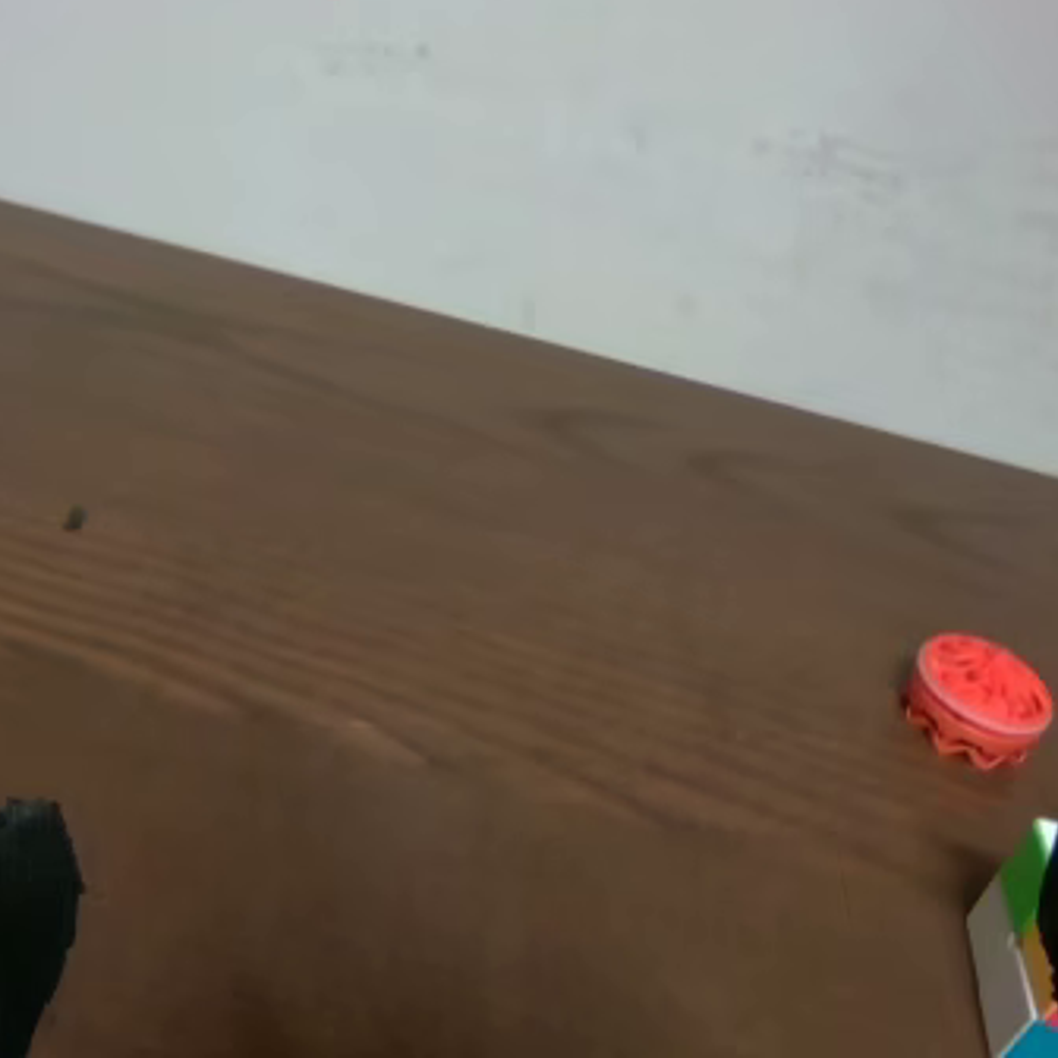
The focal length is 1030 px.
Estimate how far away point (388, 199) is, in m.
0.58
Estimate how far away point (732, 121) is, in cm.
53.5
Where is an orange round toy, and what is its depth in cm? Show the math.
Location: (980, 700)
Edges: (913, 680), (1047, 725)
Size in the image = sqrt((1047 - 913)^2 + (725 - 680)^2) = 141 px
True size ≈ 5.0 cm
Depth = focal length * true size / size in the image = 1030 * 5.0 / 141 = 36.5 cm
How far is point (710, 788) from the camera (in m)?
0.34
